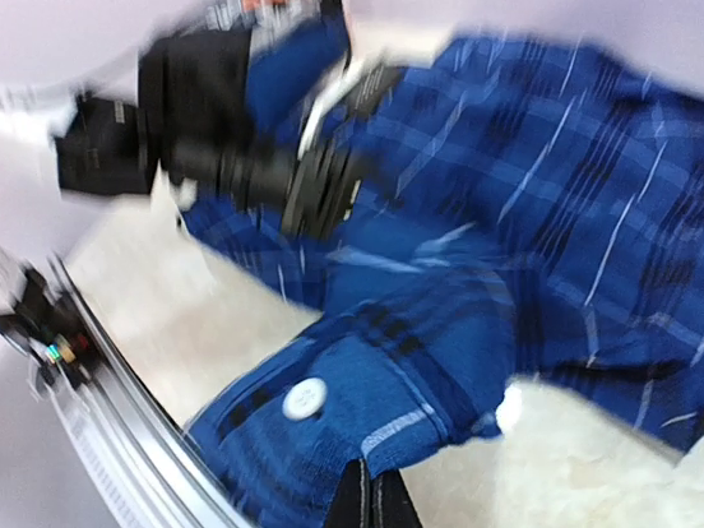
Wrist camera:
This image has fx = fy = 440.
- line length the surface at (586, 140) to the surface at (638, 256): 15.7 centimetres
- farther one between the surface at (557, 439) and the surface at (72, 508): the surface at (72, 508)
- the surface at (285, 180) camera distance: 28.8 centimetres
- depth difference (the surface at (406, 23) farther than the surface at (638, 256)): 35.7 centimetres
